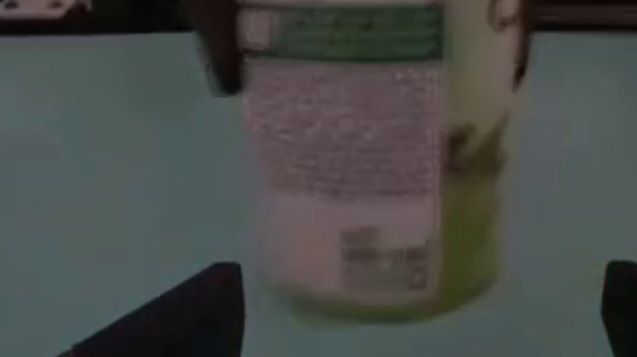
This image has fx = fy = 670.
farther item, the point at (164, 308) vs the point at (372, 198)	point at (372, 198)
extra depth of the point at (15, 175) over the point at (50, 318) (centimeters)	7
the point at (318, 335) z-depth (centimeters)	25
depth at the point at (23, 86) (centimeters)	40
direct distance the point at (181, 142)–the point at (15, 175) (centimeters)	8
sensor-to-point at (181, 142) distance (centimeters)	35
